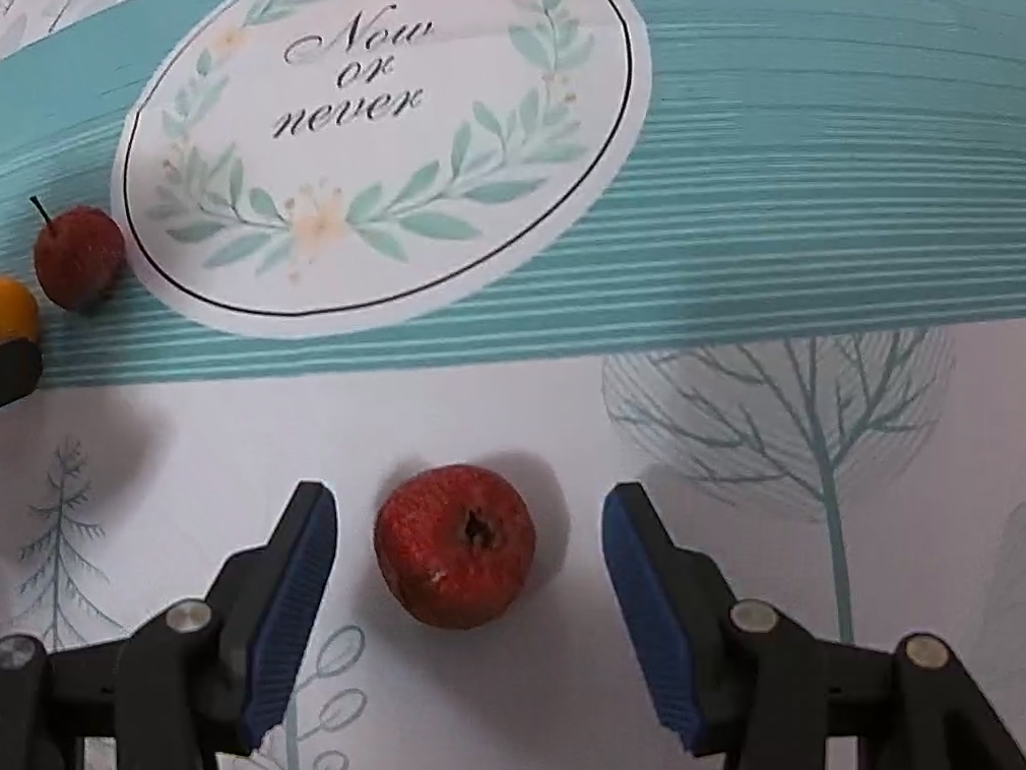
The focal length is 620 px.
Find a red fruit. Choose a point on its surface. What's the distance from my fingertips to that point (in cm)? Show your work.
Where the fingertips would meet: at (473, 504), depth: about 12.9 cm
Red fruit: at (457, 530), depth: about 11.2 cm
Forward = object depth - fingertip depth = 11.2 - 12.9 = -1.7 cm
Right of the fingertips: about -0.3 cm
Down from the fingertips: about 0.0 cm
Distance = sqrt(forward^2 + right^2 + down^2) = sqrt((-1.7)^2 + (-0.3)^2 + 0.0^2) = 1.7 cm
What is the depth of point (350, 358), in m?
0.16
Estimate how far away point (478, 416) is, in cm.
14.7
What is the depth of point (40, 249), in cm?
16.5
